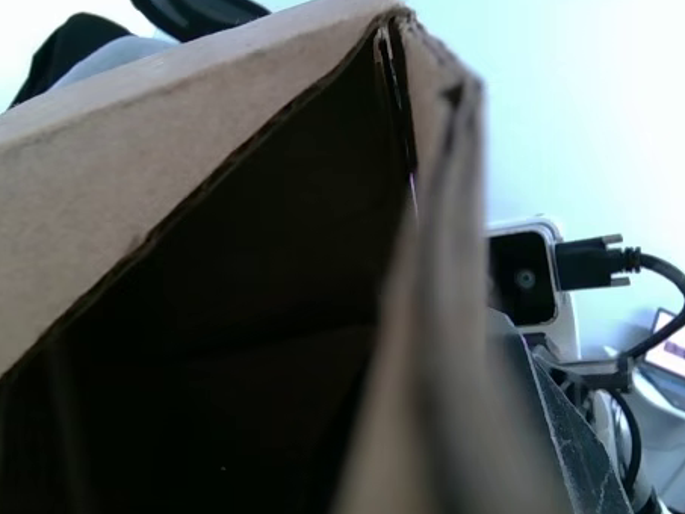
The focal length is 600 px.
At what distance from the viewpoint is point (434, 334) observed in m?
0.085

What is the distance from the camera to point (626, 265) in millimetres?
234

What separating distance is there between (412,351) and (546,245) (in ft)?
0.584

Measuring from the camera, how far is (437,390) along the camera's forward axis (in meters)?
0.080

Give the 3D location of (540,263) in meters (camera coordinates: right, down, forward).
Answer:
(0.083, 0.003, 0.245)

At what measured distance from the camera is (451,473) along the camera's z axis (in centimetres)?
7.1

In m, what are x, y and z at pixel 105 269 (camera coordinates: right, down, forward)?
(-0.029, 0.002, 0.074)

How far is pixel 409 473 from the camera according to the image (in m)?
0.072

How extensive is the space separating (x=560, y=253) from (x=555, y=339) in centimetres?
3.6

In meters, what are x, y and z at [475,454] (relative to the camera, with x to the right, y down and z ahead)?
(0.017, 0.025, 0.074)

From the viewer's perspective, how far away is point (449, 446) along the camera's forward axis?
74mm

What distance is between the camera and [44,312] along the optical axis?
7.7 centimetres

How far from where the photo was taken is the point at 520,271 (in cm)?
24.8

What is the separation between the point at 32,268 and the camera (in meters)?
0.076
